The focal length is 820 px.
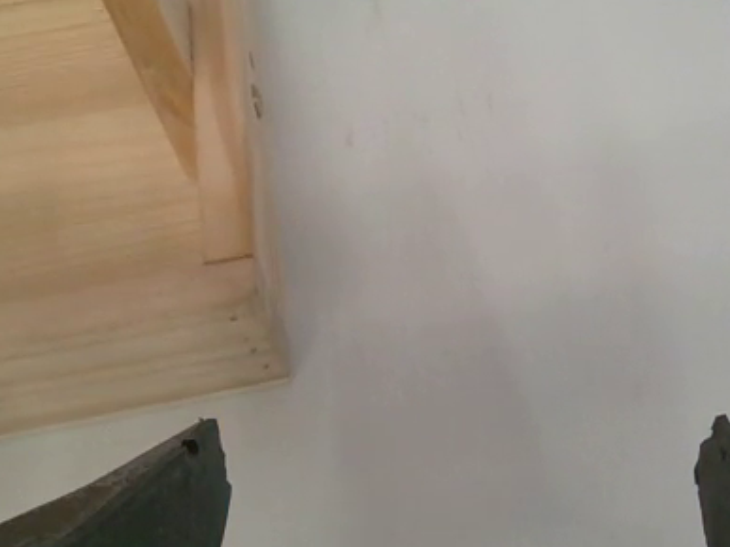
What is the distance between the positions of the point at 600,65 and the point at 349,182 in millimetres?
122

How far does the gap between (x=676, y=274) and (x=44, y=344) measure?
8.15 inches

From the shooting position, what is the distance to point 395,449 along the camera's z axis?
0.26m

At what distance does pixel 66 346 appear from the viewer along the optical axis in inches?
9.64

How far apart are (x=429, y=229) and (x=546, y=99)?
0.08 meters

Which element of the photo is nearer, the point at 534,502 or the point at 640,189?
the point at 534,502

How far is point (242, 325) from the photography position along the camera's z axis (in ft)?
0.81

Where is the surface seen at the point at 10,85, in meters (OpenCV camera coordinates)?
(-0.149, -0.079, 0.375)

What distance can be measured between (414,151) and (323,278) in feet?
0.23

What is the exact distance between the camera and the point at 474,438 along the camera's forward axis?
0.841 feet

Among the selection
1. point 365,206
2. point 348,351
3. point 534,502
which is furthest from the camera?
point 365,206

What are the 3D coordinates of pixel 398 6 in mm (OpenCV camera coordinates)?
(17, -122, 387)

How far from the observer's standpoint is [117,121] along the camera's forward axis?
0.35 m

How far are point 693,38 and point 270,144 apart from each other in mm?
190

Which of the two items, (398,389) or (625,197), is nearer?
(398,389)

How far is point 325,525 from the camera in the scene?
246mm

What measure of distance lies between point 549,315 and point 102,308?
0.14 meters

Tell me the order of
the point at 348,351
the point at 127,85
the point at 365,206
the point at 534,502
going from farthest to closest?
the point at 127,85 → the point at 365,206 → the point at 348,351 → the point at 534,502

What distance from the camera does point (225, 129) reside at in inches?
10.84

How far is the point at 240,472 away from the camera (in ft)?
0.85

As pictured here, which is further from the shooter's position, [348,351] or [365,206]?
[365,206]

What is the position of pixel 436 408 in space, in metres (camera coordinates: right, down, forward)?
(0.024, 0.044, 0.264)

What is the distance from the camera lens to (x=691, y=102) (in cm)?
33.1
